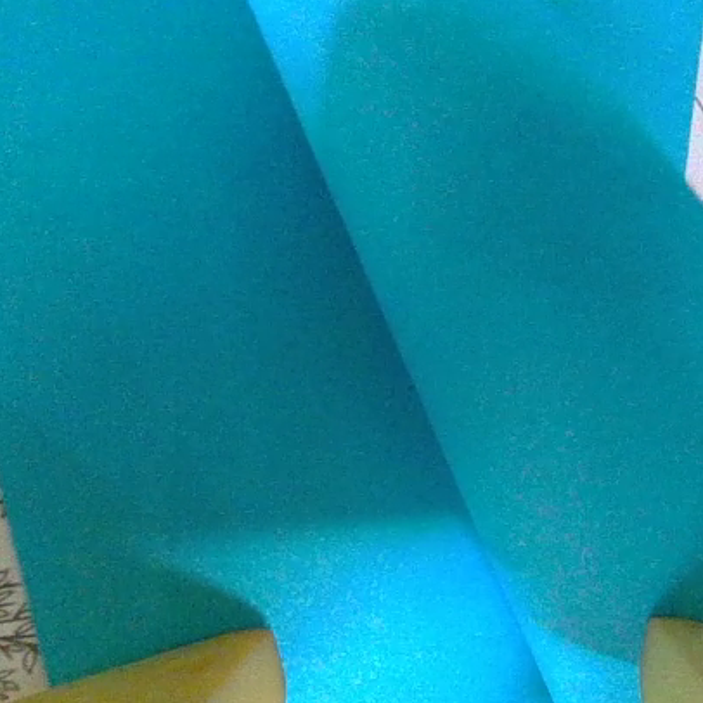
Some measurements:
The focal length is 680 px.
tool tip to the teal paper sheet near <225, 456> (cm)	4.2
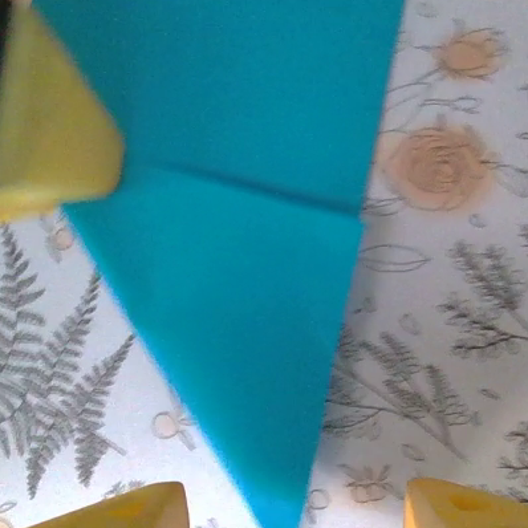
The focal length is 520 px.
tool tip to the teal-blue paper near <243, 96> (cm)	12.6
